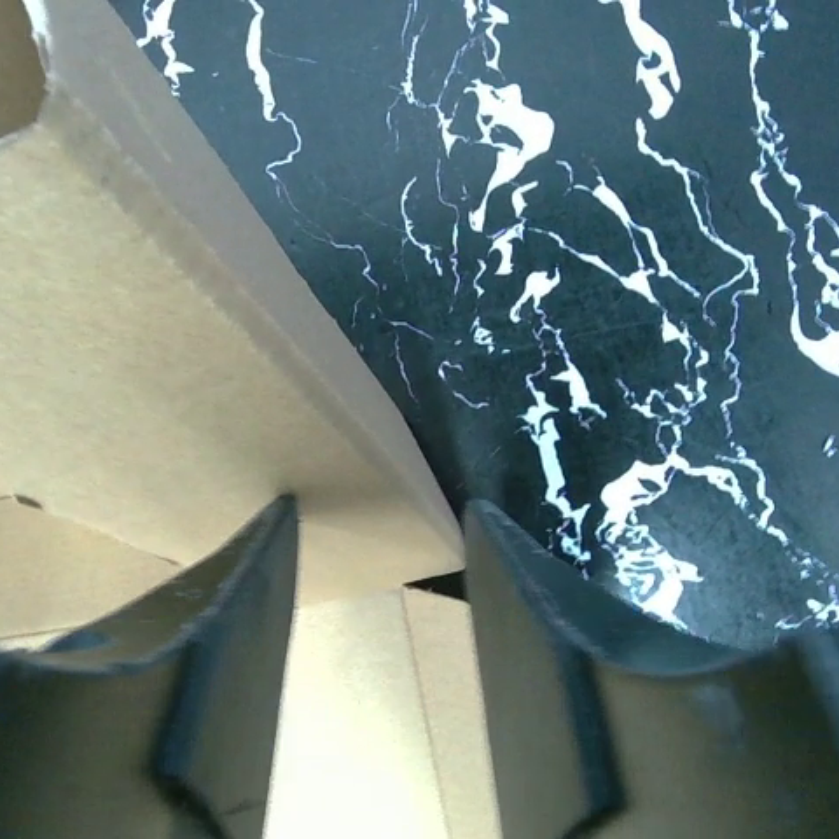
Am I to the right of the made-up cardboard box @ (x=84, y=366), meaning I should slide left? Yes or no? Yes.
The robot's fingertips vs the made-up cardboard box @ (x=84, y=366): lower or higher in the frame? Lower.
